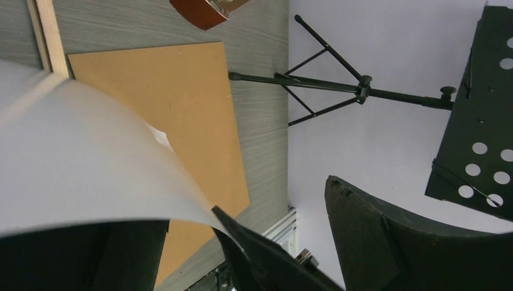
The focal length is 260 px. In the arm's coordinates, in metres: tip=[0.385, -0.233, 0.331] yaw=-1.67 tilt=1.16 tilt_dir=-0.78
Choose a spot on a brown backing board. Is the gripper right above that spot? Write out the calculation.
Brown backing board: at (168, 81)
Going straight down, the gripper lands at: (49, 149)
Error right in the image ≈ 0.178 m
Error up in the image ≈ 0.107 m
Image right, in the arm's axes = (cos(yaw), sin(yaw)) = (cos(-1.67), sin(-1.67)) = (-0.099, -0.995)
Image up, in the arm's axes = (-sin(yaw), cos(yaw)) = (0.995, -0.099)
Move = error right * image right + error up * image up = 0.178 * (-0.099, -0.995) + 0.107 * (0.995, -0.099) = (0.089, -0.188) m
New position = tip + move = (0.385, -0.233) + (0.089, -0.188) = (0.474, -0.421) m
Distance to move = sqrt(0.089^2 + (-0.188)^2) = 0.208 m
Lined up (within 0.02 m)? 0.208 >= 0.02, so no
